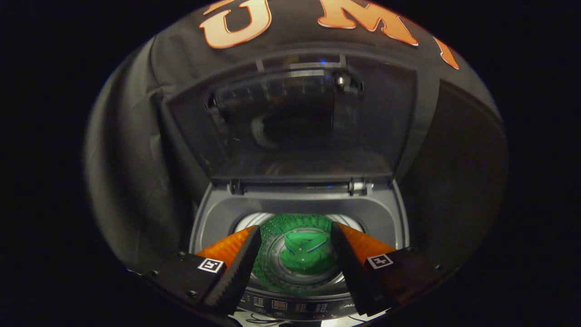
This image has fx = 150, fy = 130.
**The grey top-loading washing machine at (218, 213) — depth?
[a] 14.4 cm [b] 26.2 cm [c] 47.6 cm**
b

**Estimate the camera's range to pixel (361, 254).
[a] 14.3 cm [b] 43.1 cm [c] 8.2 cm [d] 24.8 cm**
c

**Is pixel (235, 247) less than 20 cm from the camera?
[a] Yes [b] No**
a

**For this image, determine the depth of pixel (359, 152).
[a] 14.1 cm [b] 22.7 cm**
b

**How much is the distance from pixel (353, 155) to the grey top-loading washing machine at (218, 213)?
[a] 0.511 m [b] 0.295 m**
b

